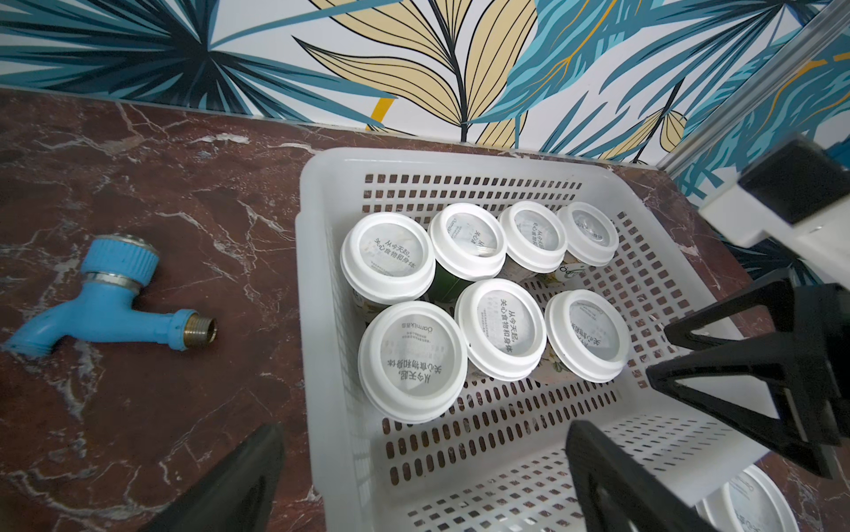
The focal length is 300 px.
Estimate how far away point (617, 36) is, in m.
0.434
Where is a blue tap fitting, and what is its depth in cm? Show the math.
Pixel: (105, 304)
Endpoints: (106, 234), (111, 342)
Span in pixels = sqrt((111 - 106)^2 + (342 - 234)^2) = 108 px
Physical span: about 7.1 cm
Depth = focal length * physical span / span in pixels = 300 * 7.1 / 108 = 19.7 cm
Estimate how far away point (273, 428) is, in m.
0.090
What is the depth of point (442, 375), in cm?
19.1
